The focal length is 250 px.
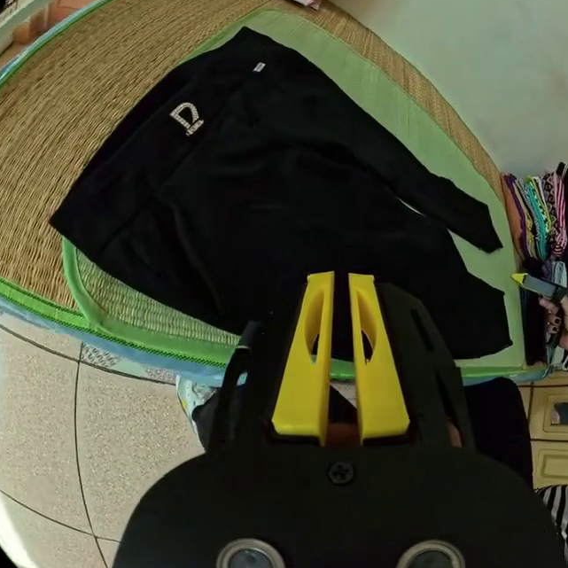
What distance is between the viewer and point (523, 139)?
615 millimetres

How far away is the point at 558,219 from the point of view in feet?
1.779

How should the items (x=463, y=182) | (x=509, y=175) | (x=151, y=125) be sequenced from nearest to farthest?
(x=151, y=125), (x=463, y=182), (x=509, y=175)

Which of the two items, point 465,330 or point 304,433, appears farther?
point 465,330

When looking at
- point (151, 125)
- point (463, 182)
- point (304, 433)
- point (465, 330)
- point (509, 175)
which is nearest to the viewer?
point (304, 433)

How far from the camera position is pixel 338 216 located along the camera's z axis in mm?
304

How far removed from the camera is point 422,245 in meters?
0.370

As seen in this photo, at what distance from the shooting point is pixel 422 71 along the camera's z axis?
593mm

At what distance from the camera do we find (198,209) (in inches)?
9.39

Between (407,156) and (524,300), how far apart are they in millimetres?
730

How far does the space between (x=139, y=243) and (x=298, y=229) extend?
0.164 metres

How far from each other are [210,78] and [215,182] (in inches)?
6.28

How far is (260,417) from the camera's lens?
0.066 meters

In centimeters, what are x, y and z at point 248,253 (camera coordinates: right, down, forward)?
(-3.6, -3.0, 24.9)

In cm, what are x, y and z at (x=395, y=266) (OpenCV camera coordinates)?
(15.9, -2.6, 33.0)

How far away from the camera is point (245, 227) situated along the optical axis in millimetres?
254

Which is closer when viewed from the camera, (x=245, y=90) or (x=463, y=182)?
(x=245, y=90)

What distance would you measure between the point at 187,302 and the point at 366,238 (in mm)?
233

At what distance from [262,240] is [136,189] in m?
0.138

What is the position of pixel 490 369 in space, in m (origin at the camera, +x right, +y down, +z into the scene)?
(0.474, 0.210, 0.424)

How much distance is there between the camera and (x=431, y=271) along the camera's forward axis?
0.367 metres

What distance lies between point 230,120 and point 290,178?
0.107 m
